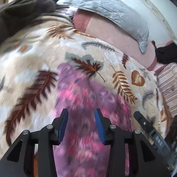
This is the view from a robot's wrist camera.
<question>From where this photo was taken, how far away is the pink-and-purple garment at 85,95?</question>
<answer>0.173 m</answer>
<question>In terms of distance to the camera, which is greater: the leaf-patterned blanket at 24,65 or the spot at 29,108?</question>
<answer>The leaf-patterned blanket at 24,65</answer>
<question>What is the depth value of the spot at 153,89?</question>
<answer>0.458 m</answer>
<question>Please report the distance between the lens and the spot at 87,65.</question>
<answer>0.269 m</answer>
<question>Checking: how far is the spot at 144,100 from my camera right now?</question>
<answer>0.343 m</answer>
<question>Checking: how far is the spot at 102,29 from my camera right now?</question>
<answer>0.406 m</answer>
